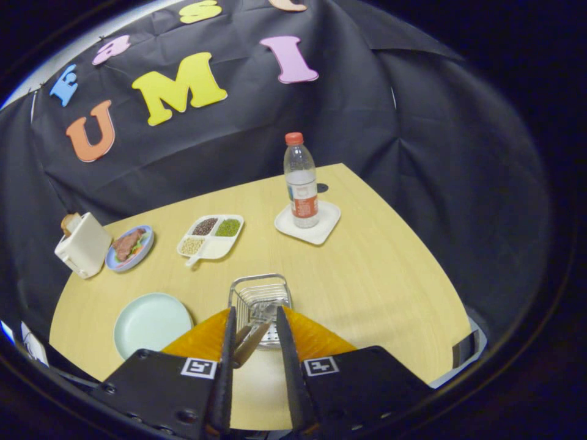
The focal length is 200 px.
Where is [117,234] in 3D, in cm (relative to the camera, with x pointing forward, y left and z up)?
(53.8, 67.7, -6.1)

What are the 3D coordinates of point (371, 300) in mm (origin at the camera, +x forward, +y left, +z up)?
(271, -130, -143)

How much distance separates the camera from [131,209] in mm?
725

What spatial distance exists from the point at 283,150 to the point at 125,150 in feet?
2.357

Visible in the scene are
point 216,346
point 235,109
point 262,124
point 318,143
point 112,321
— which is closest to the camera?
point 216,346

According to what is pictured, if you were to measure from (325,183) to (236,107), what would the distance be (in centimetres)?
49.9

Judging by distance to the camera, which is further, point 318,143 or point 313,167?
point 318,143

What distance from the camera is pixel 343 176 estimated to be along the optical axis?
61.6 centimetres

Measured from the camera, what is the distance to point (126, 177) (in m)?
0.639

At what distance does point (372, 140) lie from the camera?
79.0cm

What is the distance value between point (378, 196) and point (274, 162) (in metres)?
0.500

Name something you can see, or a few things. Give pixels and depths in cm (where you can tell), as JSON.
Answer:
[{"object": "plate", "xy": [152, 322], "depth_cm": 25.3}, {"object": "wire cutlery holder", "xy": [260, 300]}]

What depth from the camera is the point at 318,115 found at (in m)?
0.729

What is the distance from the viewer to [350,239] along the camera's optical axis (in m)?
0.395

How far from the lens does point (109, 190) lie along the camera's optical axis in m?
0.625

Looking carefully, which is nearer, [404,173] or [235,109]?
[235,109]

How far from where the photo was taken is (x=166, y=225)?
0.547 m

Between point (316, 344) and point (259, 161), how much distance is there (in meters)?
0.825
